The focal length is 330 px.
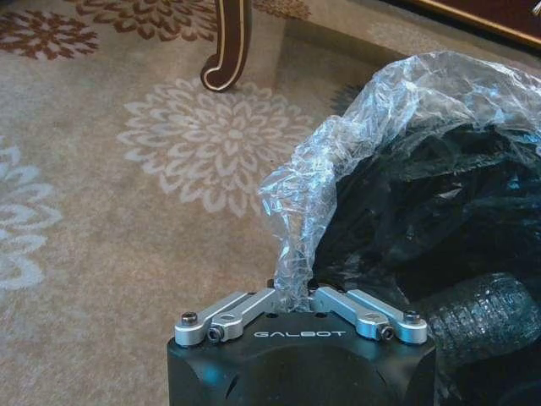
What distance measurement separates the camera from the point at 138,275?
0.475 m

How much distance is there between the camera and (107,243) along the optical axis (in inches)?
19.41

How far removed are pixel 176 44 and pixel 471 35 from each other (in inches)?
64.92

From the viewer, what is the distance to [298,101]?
0.882m

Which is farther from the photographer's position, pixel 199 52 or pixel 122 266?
pixel 199 52

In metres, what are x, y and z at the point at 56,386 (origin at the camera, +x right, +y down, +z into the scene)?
(-0.242, 0.201, 0.369)

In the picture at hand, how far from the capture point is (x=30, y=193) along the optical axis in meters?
0.510

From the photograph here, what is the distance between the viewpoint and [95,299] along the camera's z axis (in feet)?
1.437

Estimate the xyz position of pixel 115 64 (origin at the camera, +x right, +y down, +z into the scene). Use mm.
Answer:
(-367, -333, 773)

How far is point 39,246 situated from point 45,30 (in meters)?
0.607

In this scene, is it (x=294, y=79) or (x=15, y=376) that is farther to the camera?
(x=294, y=79)

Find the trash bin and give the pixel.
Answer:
[423,211]

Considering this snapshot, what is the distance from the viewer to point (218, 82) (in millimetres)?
794

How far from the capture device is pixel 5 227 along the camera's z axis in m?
0.467

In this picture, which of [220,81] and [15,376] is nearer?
[15,376]

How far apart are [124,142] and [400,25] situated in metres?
1.456

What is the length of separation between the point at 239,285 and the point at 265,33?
2.982ft

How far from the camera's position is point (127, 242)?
1.650ft
